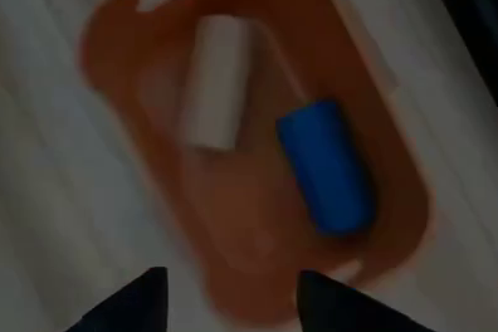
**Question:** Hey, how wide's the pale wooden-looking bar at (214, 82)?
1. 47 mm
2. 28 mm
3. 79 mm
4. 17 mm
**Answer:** 2. 28 mm

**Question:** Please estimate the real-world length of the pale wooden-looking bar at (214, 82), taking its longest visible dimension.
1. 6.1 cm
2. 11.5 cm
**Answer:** 1. 6.1 cm

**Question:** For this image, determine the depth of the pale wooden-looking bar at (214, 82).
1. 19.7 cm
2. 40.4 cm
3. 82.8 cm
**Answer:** 1. 19.7 cm

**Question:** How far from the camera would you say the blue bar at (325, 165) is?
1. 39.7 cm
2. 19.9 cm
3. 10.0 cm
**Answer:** 2. 19.9 cm

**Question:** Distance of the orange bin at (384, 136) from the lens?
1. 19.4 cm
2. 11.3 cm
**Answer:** 1. 19.4 cm

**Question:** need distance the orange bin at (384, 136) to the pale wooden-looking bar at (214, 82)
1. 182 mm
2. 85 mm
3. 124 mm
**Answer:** 2. 85 mm

